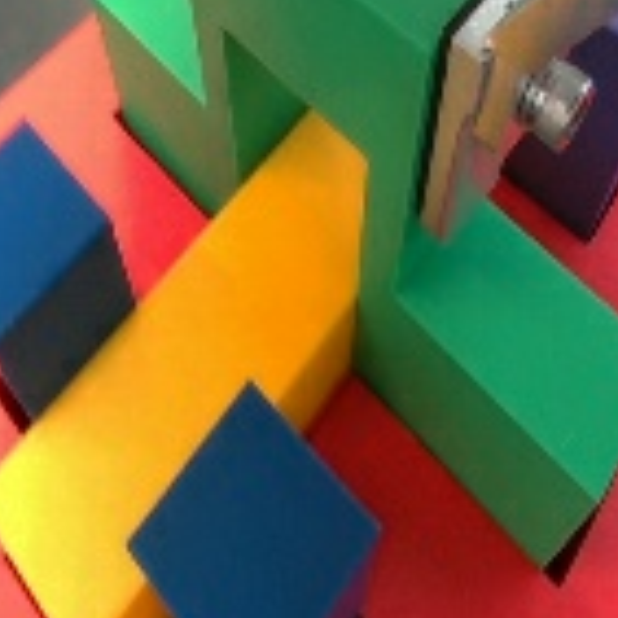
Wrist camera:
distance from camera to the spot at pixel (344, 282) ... 6 inches.
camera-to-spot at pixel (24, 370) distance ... 5 inches.
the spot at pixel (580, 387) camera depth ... 6 inches.
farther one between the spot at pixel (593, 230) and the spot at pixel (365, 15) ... The spot at pixel (593, 230).
